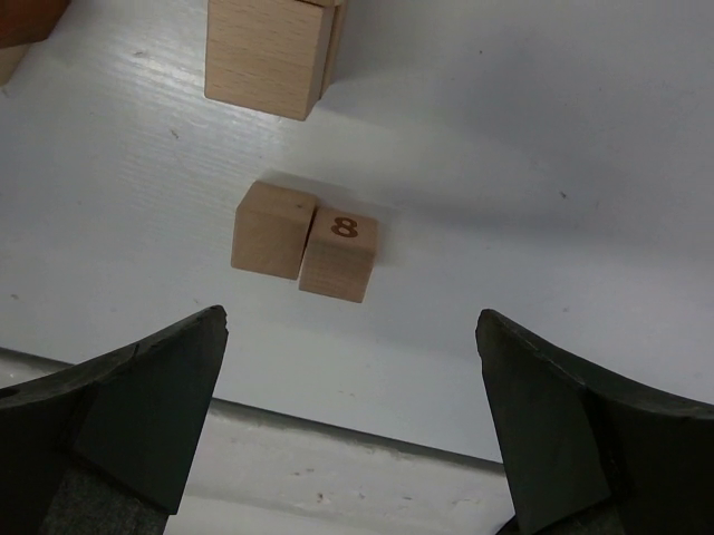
**Say whether the block @ [343, 240] is less than 8 cm from the pincer tips.**
yes

**Compute the lateral displacement of the plain tan cube @ [273, 216] from the center of the fingertips. In cm, please. Tell me briefly.**
About 3.3 cm left, I think.

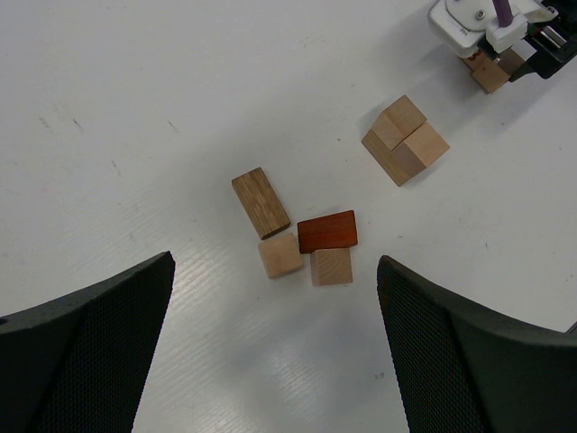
**Say whether the reddish-brown block @ [334, 230] is less than 30 cm from the pincer tips.**
yes

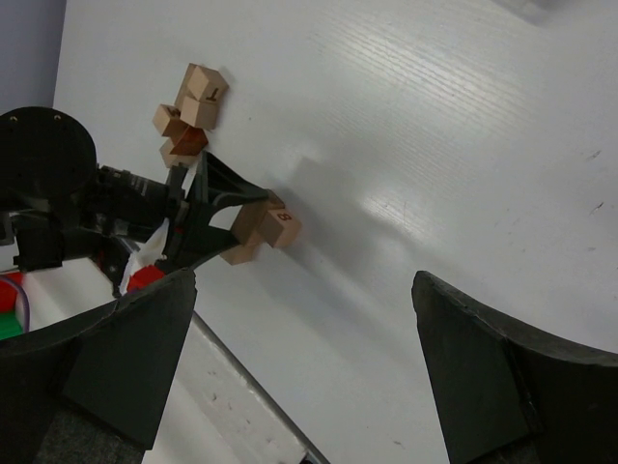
**Say whether the plain tan cube @ [207, 84] is less than 25 cm from the pincer tips.**
no

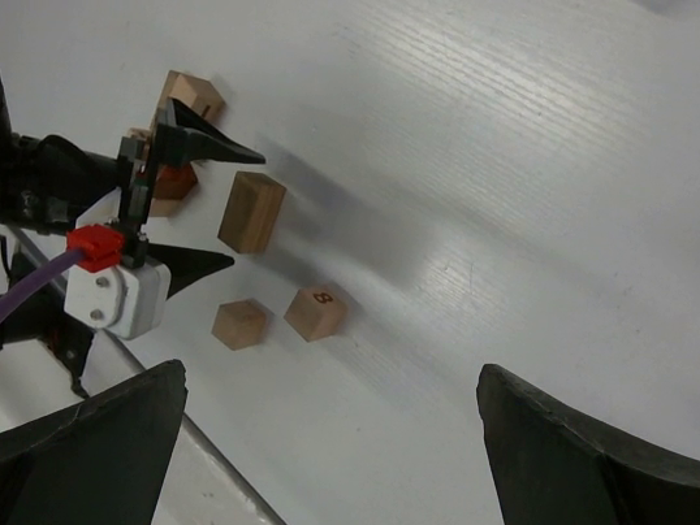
**Say whether the rectangular block @ [255, 198] is less than 16 cm from the pincer tips.**
no

